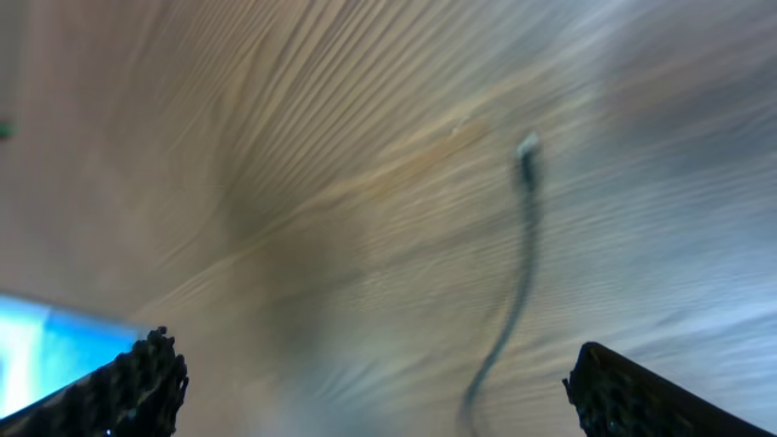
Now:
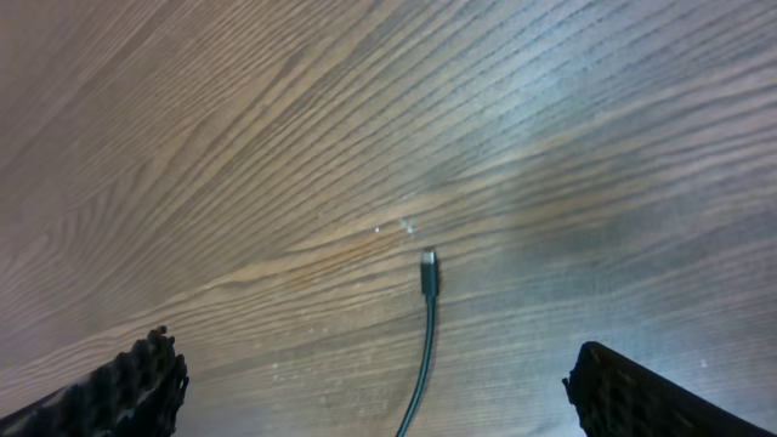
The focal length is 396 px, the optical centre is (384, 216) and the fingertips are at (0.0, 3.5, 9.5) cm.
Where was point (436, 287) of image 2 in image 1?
[530, 178]
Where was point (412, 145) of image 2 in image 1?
[484, 22]
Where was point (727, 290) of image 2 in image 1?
out of view
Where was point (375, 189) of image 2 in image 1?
[448, 83]
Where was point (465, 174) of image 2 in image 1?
[547, 50]
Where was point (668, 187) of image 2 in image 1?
out of view
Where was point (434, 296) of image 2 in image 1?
[532, 186]
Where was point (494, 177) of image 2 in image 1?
[579, 50]
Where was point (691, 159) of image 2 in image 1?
out of view
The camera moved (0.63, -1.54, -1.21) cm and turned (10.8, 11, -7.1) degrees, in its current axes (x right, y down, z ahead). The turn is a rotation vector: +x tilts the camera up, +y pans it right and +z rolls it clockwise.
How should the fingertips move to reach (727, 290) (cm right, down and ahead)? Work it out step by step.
In image 1: out of view, so can't triangulate
Estimated depth ≈ 19.4 cm
Right of the camera ≈ 17.0 cm
Down from the camera ≈ 3.7 cm
Offset = (right, down, depth) − fingertips = (17.0, 3.7, 19.4) − (0.0, 3.5, 9.5) = (17.0, 0.2, 9.9) cm
Would the fingertips close on that exact spot? no
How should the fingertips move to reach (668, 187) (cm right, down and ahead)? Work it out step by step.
In image 1: out of view, so can't triangulate
Estimated depth ≈ 19.5 cm
Right of the camera = (x − centre x) × depth / focal length = (668 − 384) × 19.5 / 396 = 14.0 cm
Down from the camera = (y − centre y) × depth / focal length = (187 − 216) × 19.5 / 396 = -1.4 cm
Offset = (right, down, depth) − fingertips = (14.0, -1.4, 19.5) − (0.0, 3.5, 9.5) = (14.0, -4.9, 10.0) cm
Would the fingertips close on that exact spot? no
